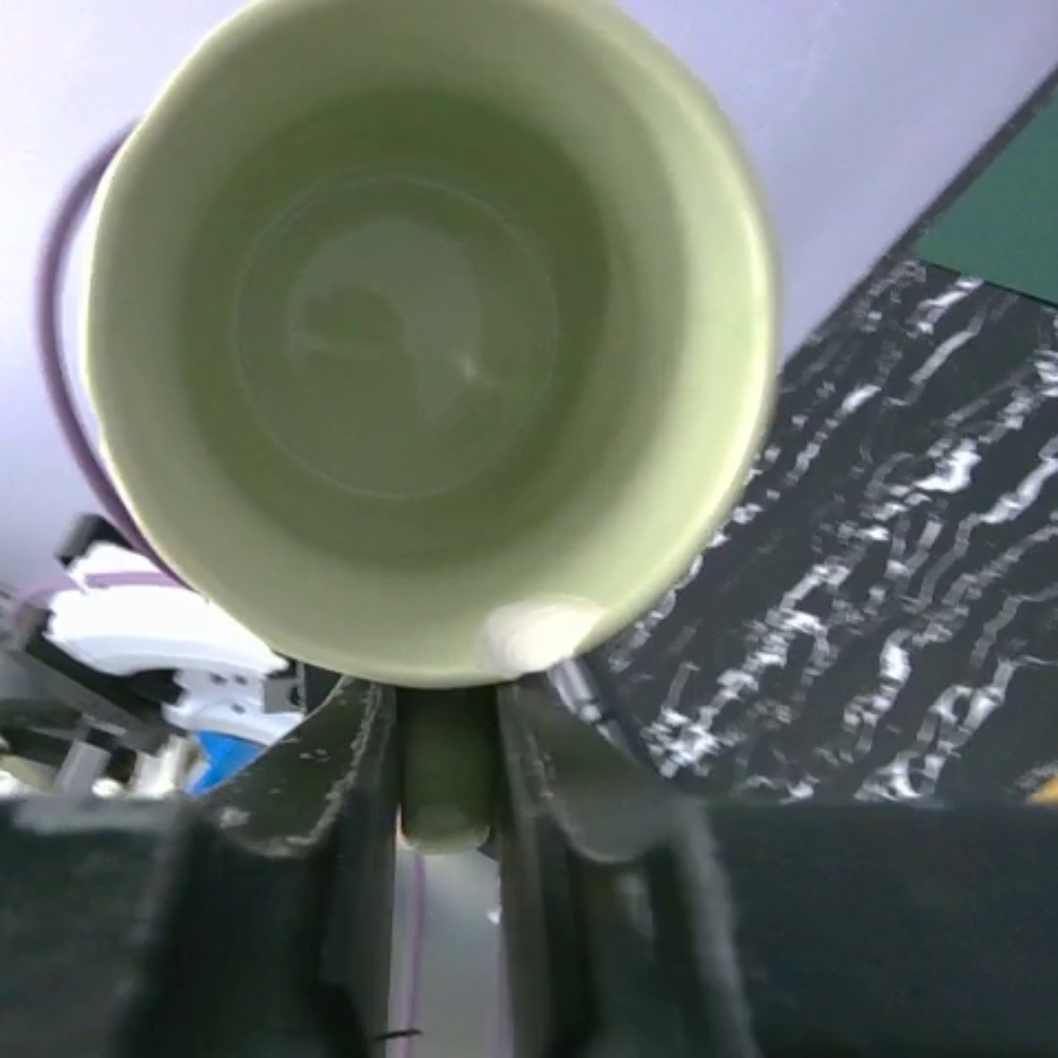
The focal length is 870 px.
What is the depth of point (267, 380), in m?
0.139
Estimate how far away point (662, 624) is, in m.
0.720
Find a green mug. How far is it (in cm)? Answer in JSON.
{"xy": [433, 303], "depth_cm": 14.4}
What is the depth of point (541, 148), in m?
0.123
